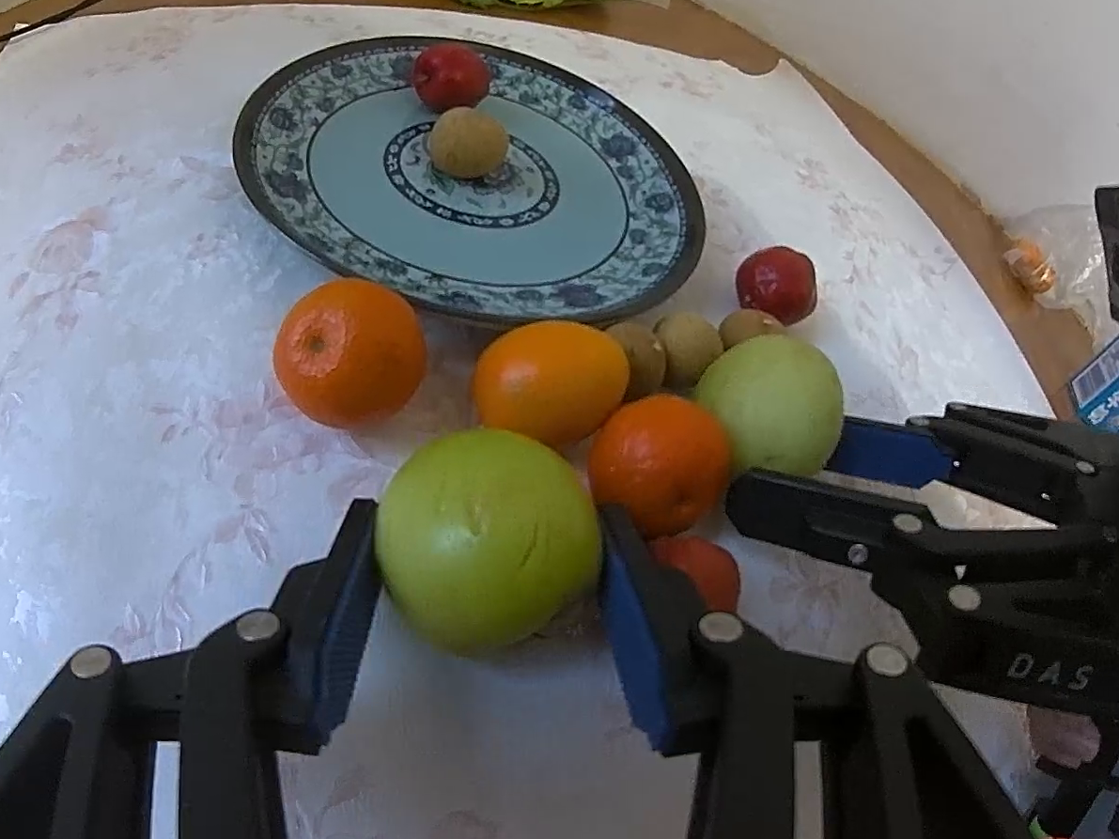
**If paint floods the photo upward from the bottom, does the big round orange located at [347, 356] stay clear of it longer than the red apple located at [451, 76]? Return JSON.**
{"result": "no"}

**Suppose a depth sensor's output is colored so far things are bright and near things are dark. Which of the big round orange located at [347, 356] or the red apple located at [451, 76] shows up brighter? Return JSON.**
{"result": "the red apple"}

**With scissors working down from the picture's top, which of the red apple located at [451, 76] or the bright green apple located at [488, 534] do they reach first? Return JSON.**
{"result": "the red apple"}

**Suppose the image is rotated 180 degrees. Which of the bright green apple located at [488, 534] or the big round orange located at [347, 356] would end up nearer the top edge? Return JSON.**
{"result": "the bright green apple"}

